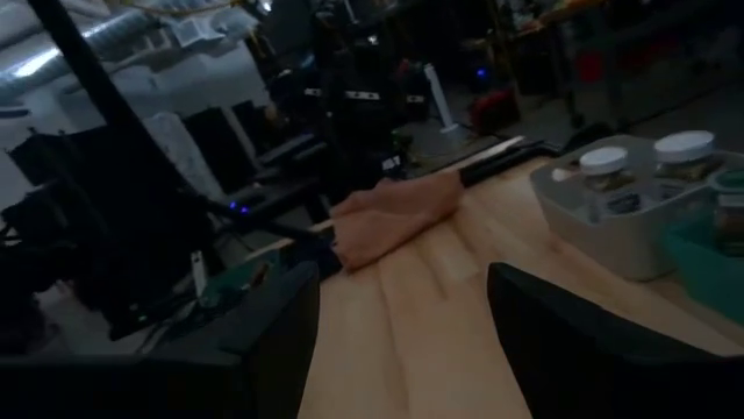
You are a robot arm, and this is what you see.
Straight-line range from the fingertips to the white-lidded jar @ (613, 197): 374 millimetres.
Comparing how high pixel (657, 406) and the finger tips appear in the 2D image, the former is lower.
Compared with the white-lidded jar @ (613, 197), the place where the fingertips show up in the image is lower.
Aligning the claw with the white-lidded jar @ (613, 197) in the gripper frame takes 239 millimetres right and 69 millimetres down.
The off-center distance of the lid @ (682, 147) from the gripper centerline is 275 millimetres right.
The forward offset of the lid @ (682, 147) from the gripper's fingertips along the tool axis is 251 millimetres.
